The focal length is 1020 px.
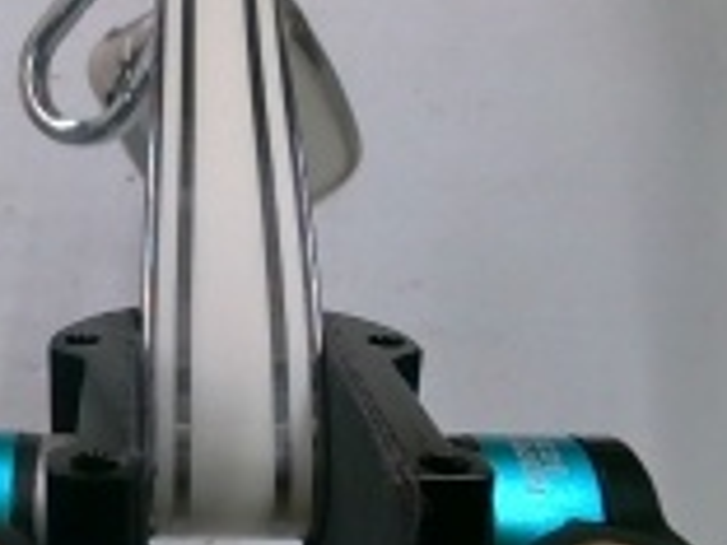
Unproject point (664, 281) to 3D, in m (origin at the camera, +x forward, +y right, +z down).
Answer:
(0.294, 0.077, 0.003)

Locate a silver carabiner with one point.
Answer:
[81,48]

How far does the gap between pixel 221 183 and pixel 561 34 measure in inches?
10.38

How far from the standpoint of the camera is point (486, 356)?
0.274 meters

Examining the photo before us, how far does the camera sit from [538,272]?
289 mm

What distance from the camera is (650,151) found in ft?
1.039

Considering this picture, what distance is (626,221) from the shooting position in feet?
0.992

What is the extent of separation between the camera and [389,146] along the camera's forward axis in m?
0.305

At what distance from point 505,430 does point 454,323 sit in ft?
0.104

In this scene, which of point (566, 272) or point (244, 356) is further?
point (566, 272)

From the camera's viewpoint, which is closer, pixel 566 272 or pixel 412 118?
pixel 566 272

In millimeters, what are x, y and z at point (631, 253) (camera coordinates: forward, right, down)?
(297, 69, -4)

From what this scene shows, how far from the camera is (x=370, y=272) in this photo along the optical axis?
28.1cm

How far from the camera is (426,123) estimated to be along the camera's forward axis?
1.019 ft

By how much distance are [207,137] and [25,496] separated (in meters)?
0.038

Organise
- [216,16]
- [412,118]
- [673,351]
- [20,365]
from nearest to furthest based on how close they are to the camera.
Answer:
[216,16] → [20,365] → [673,351] → [412,118]

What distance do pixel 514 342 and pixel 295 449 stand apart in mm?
198

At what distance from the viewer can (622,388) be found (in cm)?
27.4
